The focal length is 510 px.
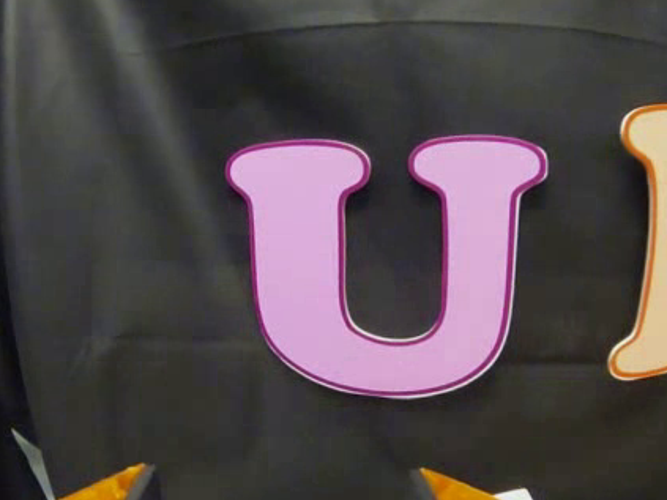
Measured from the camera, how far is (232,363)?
481 millimetres

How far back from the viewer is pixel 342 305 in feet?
1.572

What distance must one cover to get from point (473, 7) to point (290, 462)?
1.803 feet

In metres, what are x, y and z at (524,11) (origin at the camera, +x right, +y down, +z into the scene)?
(0.188, -0.259, 0.412)

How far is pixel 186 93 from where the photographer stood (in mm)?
482

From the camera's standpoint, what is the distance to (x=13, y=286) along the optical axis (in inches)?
17.48

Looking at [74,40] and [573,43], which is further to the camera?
[74,40]

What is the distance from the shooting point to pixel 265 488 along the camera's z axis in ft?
1.581

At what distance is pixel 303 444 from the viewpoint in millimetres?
479

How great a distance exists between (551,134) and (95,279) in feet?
1.538

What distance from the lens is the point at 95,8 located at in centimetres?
48.3

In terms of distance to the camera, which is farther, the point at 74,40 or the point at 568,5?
the point at 74,40

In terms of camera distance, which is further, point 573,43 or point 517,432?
point 517,432

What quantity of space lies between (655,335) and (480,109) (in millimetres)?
303

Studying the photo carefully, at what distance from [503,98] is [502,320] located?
0.233m

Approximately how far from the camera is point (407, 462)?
473 mm

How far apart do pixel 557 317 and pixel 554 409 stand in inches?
4.38

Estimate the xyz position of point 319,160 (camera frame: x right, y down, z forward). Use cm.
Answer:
(-1.3, -9.6, 46.5)

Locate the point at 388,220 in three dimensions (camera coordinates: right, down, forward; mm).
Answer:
(52, -32, 467)

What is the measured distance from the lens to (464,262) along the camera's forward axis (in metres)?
0.453

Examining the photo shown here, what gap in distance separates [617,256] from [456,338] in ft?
0.586
